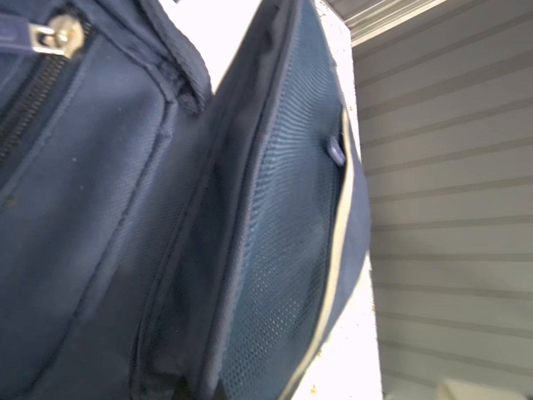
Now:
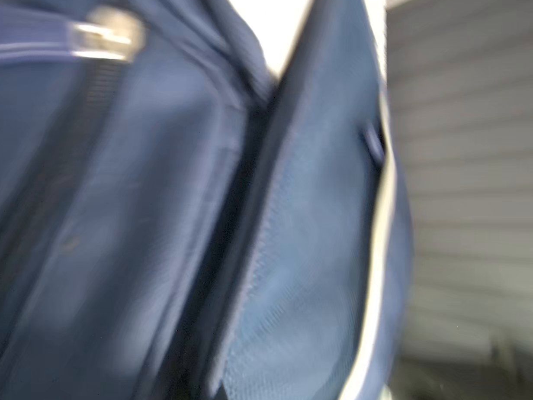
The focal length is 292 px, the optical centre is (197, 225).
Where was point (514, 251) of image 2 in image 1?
[502, 284]
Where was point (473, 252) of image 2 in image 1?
[461, 285]
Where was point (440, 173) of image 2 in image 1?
[419, 204]
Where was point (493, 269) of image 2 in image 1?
[483, 303]
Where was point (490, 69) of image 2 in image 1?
[457, 101]
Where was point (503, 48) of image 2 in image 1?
[467, 81]
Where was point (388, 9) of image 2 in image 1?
[356, 48]
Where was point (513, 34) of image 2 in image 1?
[475, 68]
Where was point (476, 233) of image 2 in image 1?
[462, 266]
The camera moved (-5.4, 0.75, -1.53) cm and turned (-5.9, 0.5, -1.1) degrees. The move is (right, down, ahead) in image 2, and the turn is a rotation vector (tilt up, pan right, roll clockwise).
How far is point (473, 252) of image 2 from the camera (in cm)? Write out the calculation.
Match in image 1: (461, 285)
Lens distortion: small
Corrected for the turn = (461, 285) rotated by (5.9, -0.5, 1.1) degrees = (451, 259)
Parallax in x = 451 - 473 = -22 px
Pixels from centre = 451 - 197 = 254 px
Depth = (focal length * move right - pixels from centre * move ahead) / parallax = (292 * (-5.4) - 254 * (-1.53)) / (-22) = (-1576.8 - (-388.62)) / (-22) = -1188.18 / (-22) = 54.0 cm
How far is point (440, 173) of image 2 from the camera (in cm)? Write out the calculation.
Match in image 1: (419, 204)
Lens distortion: small
Corrected for the turn = (419, 204) rotated by (5.9, -0.5, 1.1) degrees = (418, 178)
Parallax in x = 418 - 440 = -22 px
Pixels from centre = 418 - 197 = 221 px
Depth = (focal length * move right - pixels from centre * move ahead) / parallax = (292 * (-5.4) - 221 * (-1.53)) / (-22) = (-1576.8 - (-338.13)) / (-22) = -1238.67 / (-22) = 56.3 cm
